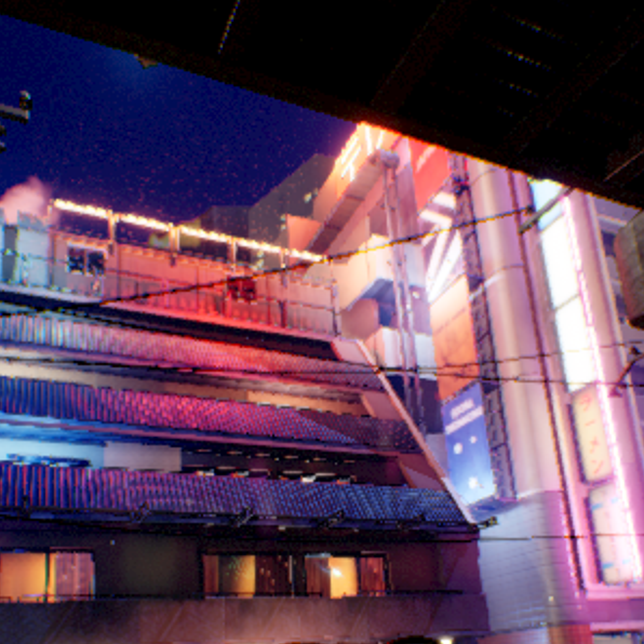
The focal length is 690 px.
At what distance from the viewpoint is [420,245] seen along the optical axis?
33.6 metres

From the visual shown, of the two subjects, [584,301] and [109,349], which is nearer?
[109,349]

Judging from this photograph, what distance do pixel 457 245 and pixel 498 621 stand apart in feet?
48.7

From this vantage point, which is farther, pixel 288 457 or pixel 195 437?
pixel 288 457

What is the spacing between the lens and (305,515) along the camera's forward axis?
18363 mm

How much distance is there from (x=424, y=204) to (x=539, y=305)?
25.7 feet

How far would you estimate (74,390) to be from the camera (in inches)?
800

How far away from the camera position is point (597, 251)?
29766mm

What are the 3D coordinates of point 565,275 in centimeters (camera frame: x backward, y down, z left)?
(-2670, -157, -914)

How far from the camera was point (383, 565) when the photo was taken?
65.4 ft

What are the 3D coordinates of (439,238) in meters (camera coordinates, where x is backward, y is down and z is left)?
(-30.37, -3.26, -4.99)

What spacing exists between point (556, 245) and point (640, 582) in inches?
509

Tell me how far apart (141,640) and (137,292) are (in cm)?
1530

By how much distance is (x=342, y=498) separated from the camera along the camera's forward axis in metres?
19.6

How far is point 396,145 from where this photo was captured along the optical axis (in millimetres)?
37515

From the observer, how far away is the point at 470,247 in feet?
97.8

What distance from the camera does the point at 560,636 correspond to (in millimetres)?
20975

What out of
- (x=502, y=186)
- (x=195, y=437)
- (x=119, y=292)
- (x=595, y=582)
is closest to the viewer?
(x=195, y=437)

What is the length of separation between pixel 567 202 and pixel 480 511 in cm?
1230

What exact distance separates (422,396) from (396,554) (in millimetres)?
11786

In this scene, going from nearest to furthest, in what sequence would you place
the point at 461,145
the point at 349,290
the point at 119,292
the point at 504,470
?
the point at 461,145 → the point at 504,470 → the point at 119,292 → the point at 349,290

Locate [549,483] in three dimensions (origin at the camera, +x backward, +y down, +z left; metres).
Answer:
(-23.44, 5.64, -8.01)

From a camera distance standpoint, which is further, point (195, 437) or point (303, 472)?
point (303, 472)
